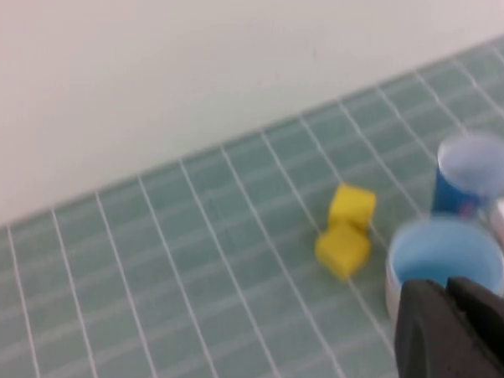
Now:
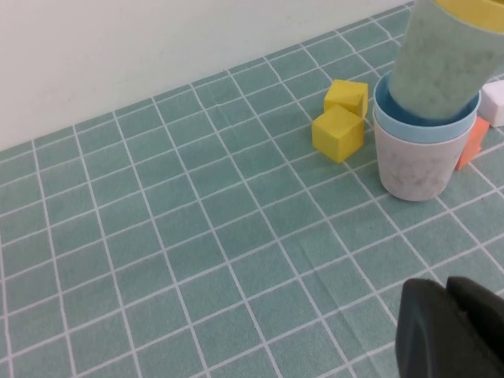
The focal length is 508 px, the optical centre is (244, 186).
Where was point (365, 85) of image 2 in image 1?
[372, 194]
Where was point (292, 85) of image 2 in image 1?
[293, 174]
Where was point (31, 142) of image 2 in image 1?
[6, 226]
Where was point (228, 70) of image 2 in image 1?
[223, 147]
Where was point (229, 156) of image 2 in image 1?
[226, 264]
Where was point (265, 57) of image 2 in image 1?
[263, 133]
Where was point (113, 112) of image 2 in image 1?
[96, 192]
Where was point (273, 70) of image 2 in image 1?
[272, 153]
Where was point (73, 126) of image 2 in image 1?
[55, 208]
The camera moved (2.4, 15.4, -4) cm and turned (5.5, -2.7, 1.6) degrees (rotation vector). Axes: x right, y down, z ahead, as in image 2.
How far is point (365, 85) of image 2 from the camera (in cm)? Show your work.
In image 1: (372, 194)
Lens distortion: small
Corrected for the turn = (372, 194) rotated by (-5.5, 2.7, -1.6) degrees = (399, 239)
Parallax in y = 239 − 85 = 154 px
Pixels from centre = 239 − 186 = 53 px
Depth = (focal length × move down − pixels from centre × move ahead) / parallax = (508 × 15.4 − 53 × (-4)) / 154 = (7823.2 − (-212)) / 154 = 8035.2 / 154 = 52.2 cm
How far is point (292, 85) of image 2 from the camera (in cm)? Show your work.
In image 1: (293, 174)
Lens distortion: small
Corrected for the turn = (293, 174) rotated by (-5.5, 2.7, -1.6) degrees = (318, 221)
Parallax in y = 221 − 85 = 136 px
Pixels from centre = 221 − 186 = 35 px
Depth = (focal length × move down − pixels from centre × move ahead) / parallax = (508 × 15.4 − 35 × (-4)) / 136 = (7823.2 − (-140)) / 136 = 7963.2 / 136 = 58.6 cm
